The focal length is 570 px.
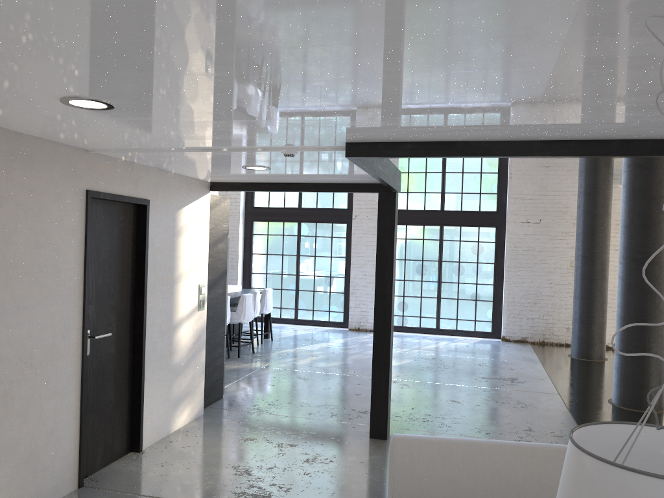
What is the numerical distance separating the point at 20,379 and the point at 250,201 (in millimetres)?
9423

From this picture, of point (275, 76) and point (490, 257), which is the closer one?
point (275, 76)

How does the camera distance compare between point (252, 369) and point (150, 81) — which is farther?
point (252, 369)

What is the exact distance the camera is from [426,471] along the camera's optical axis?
2.66 m

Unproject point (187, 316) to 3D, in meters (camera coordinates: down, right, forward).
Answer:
(0.54, -1.33, 5.29)

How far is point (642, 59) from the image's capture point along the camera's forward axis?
1722mm

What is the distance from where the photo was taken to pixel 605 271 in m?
9.35

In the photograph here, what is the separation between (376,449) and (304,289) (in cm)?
762

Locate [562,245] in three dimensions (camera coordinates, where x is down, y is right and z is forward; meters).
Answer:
(-0.23, 4.32, 10.78)

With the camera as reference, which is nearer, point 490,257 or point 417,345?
point 417,345

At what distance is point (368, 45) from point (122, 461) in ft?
12.7

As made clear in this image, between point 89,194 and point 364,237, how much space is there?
26.8 feet

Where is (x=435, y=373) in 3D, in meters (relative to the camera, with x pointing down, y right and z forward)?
(1.59, 1.43, 7.95)

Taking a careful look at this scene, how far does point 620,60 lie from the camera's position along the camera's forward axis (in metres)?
1.73

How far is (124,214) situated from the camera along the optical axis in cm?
438

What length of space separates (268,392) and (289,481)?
2.50m

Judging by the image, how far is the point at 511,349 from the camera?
10105 mm

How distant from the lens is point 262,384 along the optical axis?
6.94 m

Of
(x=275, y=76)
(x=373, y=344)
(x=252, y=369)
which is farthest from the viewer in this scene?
(x=252, y=369)

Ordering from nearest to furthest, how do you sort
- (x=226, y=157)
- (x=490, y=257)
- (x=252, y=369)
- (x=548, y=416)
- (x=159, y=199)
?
(x=226, y=157)
(x=159, y=199)
(x=548, y=416)
(x=252, y=369)
(x=490, y=257)

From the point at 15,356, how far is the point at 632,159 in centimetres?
630

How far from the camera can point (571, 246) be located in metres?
10.7

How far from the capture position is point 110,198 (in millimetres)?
4089
